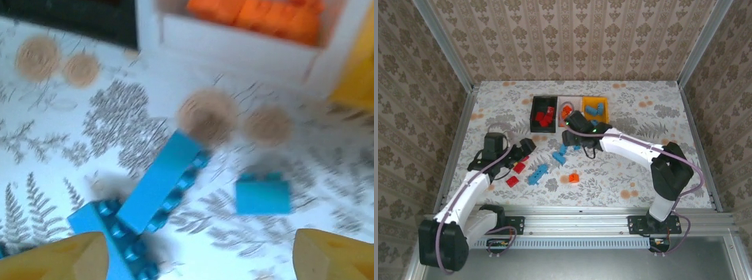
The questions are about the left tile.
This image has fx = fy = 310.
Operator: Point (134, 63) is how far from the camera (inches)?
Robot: 9.1
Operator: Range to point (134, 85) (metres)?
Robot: 0.230
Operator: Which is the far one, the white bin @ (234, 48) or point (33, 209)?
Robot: point (33, 209)
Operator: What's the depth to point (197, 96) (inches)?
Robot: 8.6
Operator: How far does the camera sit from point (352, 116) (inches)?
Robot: 7.8
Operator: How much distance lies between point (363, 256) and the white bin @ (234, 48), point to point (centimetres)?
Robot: 13.4
